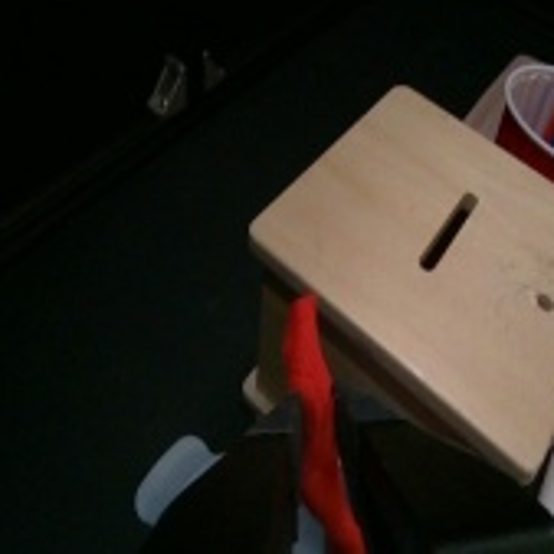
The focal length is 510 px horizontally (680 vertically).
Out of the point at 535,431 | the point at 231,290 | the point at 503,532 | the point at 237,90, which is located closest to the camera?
the point at 503,532

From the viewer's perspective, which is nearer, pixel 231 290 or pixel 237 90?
pixel 231 290

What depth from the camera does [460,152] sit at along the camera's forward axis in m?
0.286

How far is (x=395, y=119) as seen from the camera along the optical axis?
0.297 meters

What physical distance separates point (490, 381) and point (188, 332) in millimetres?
220

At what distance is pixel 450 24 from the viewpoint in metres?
0.628

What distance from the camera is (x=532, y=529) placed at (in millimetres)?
70

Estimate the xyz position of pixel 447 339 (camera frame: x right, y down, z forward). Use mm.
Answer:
(73, 20, 215)

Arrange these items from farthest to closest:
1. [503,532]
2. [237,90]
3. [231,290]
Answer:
[237,90] > [231,290] > [503,532]

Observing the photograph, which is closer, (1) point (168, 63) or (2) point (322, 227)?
(2) point (322, 227)

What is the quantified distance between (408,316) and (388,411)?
0.362 feet

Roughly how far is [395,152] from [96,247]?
244 mm

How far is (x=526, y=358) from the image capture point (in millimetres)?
211

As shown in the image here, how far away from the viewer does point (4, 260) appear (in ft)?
1.296

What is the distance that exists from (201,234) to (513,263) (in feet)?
0.816

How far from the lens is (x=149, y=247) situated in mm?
411

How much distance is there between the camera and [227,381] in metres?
0.344

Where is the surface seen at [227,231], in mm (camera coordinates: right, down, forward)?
(-39, -27, 421)

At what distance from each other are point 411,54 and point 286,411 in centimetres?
52.5

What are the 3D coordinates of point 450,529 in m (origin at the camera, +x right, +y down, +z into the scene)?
(0.025, 0.028, 0.071)

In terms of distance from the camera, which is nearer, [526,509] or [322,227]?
[526,509]

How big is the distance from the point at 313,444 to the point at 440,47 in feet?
1.769

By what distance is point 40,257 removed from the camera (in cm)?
40.3
